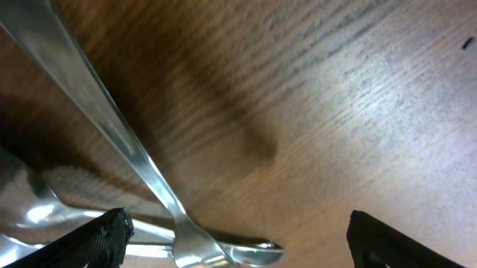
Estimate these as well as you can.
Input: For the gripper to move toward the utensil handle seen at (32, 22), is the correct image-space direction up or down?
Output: up
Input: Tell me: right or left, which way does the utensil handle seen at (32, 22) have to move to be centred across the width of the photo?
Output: right
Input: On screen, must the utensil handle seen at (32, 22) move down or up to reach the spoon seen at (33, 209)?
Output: down
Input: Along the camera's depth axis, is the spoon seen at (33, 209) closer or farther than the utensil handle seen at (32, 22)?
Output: farther
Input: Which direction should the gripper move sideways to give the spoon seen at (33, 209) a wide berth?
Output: right
